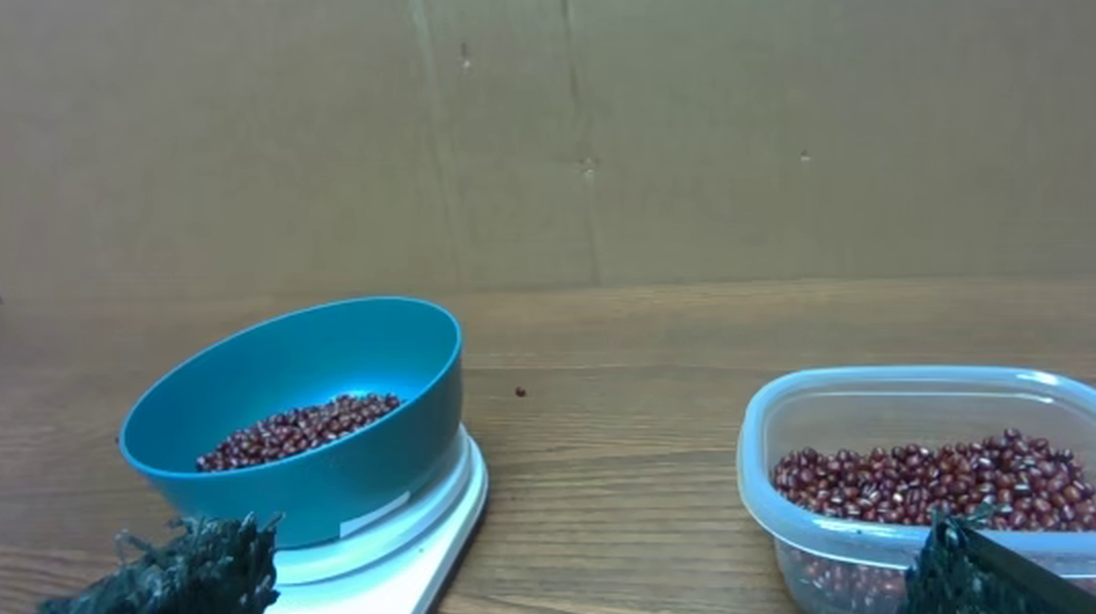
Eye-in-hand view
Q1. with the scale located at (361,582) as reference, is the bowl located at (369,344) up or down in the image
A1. up

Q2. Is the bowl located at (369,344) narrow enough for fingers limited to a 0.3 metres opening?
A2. yes

